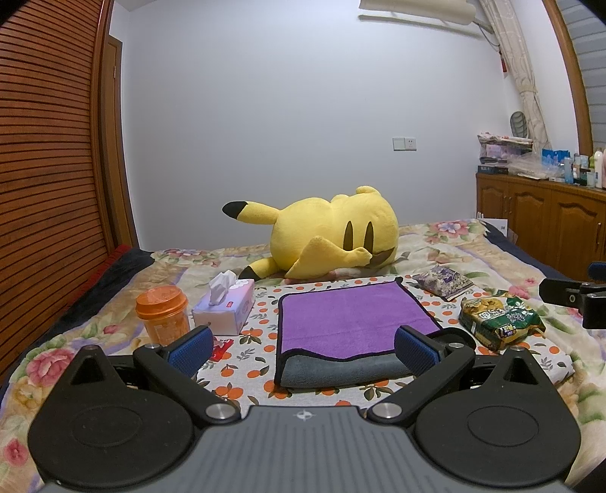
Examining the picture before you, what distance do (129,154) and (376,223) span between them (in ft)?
6.221

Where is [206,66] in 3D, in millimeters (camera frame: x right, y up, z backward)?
(-693, 1363, -1518)

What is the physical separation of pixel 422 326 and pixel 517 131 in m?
2.120

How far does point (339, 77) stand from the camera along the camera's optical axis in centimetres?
158.9

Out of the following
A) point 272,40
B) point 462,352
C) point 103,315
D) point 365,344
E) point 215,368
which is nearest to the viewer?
point 462,352

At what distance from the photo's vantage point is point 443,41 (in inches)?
57.36

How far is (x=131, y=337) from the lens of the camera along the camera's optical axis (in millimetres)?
517

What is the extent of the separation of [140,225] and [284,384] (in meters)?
1.994

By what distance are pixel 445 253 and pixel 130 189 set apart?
2072mm

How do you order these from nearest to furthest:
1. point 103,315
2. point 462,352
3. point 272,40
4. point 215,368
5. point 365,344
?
point 462,352 → point 215,368 → point 365,344 → point 103,315 → point 272,40

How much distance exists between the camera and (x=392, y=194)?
1.850m

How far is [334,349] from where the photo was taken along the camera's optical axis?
0.451 meters

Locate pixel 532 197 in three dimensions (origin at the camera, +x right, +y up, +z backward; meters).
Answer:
(1.314, 0.382, -1.216)

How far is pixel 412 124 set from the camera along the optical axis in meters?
1.691

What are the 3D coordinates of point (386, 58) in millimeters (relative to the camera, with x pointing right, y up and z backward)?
(556, 1426, -1536)

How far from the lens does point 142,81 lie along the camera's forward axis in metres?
1.504

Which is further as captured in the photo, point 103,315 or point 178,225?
point 178,225

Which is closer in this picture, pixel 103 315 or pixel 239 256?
pixel 103 315

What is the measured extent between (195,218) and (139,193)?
19.83 inches

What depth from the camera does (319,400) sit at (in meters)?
0.345

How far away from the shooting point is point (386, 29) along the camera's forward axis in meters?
1.452

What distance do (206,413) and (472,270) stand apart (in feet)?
2.785

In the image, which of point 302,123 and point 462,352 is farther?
point 302,123
